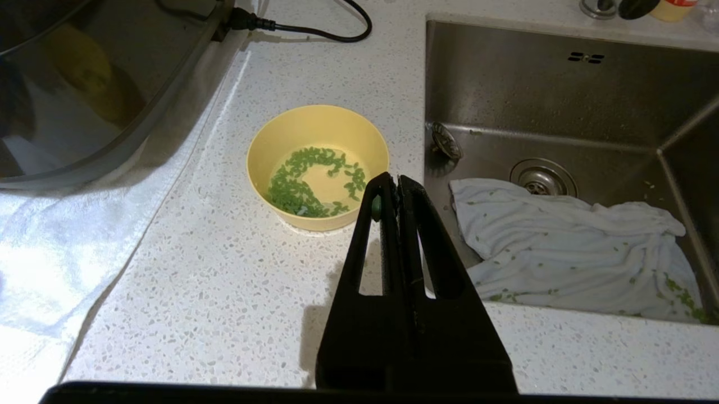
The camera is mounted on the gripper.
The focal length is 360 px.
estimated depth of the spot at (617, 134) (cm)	59.3
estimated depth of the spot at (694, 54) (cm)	47.6
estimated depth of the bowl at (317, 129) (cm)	32.0
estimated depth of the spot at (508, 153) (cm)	59.6
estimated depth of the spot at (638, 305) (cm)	48.4
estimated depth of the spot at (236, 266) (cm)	28.7
